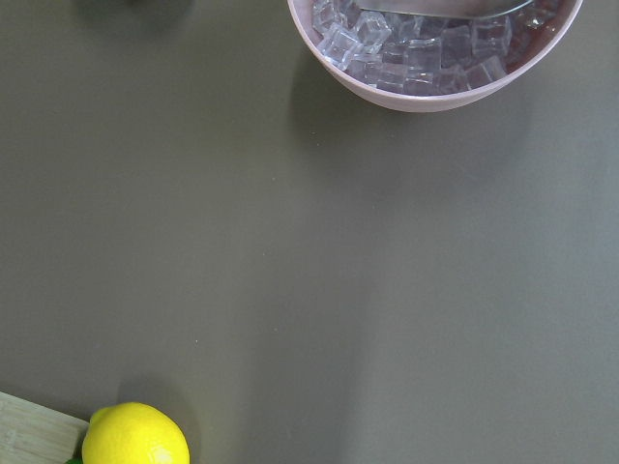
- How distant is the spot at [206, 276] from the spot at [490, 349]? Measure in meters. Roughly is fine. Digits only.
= 0.24
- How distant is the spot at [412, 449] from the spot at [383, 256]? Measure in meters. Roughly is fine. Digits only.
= 0.15
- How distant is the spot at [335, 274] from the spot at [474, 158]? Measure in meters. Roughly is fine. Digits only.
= 0.15
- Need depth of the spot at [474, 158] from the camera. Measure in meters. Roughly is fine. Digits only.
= 0.37
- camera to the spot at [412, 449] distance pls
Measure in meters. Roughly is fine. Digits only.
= 0.35
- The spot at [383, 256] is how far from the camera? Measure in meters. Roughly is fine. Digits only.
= 0.37
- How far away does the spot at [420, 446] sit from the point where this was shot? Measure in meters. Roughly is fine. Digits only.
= 0.35
